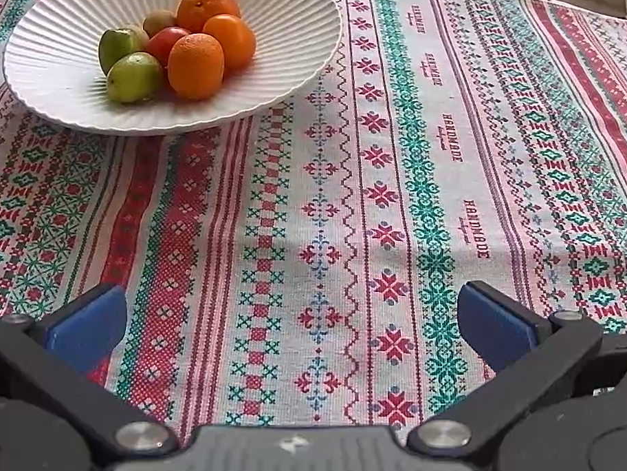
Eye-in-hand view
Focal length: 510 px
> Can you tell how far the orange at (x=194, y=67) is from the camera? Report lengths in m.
about 0.268 m
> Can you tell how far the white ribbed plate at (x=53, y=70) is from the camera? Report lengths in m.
about 0.286 m
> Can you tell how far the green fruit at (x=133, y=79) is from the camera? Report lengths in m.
about 0.270 m
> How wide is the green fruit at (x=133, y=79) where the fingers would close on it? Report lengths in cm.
about 3.2 cm
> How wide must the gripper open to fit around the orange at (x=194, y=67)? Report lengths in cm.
about 3.2 cm
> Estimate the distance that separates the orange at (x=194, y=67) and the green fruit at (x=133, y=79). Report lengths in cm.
about 3.5 cm
